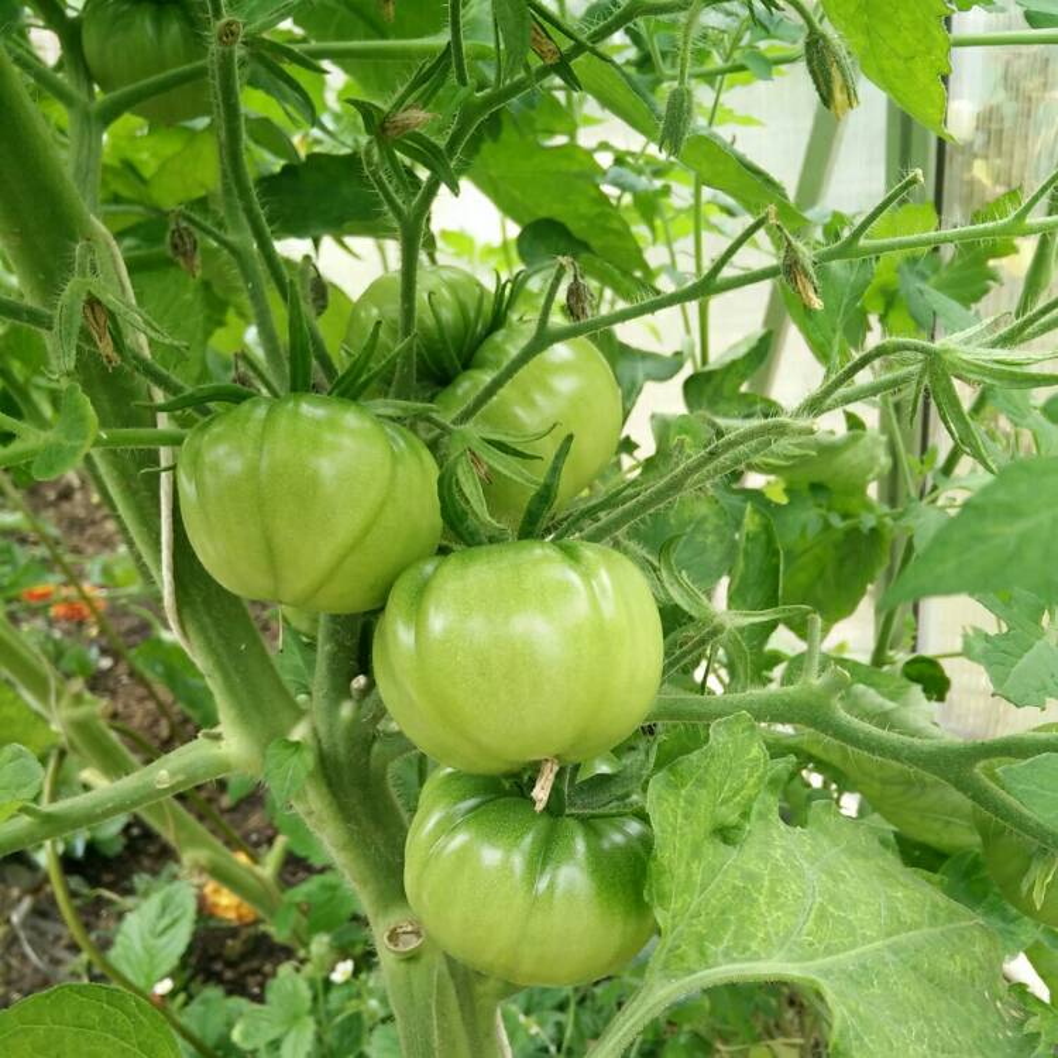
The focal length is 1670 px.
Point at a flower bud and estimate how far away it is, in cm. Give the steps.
Position in the image: (796, 264)
Edges: (770, 206), (816, 309)
Size in the image = sqrt((816 - 770)**2 + (309 - 206)**2) = 113 px
Actual size ~ 2.8 cm
Distance = focal length * actual size / size in the image = 1670 * 2.8 / 113 = 41.4 cm
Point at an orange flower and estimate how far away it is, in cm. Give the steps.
Position in the image: (227, 900)
Edges: (210, 878), (239, 924)
Size in the image = sqrt((239 - 210)**2 + (924 - 878)**2) = 54 px
Actual size ~ 3.4 cm
Distance = focal length * actual size / size in the image = 1670 * 3.4 / 54 = 105.1 cm
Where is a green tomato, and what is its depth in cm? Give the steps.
Position in the image: (518, 653)
Edges: (377, 670), (659, 636)
Size in the image = sqrt((659 - 377)**2 + (670 - 636)**2) = 284 px
Actual size ~ 6.7 cm
Distance = focal length * actual size / size in the image = 1670 * 6.7 / 284 = 39.4 cm
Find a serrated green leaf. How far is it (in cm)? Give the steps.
Position in the image: (555, 192)
Edges: (483, 143), (646, 267)
Size in the image = sqrt((646 - 483)**2 + (267 - 143)**2) = 205 px
Actual size ~ 7.5 cm
Distance = focal length * actual size / size in the image = 1670 * 7.5 / 205 = 61.1 cm
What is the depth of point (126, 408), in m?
0.472
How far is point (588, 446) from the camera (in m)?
0.469
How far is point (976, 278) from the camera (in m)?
0.632
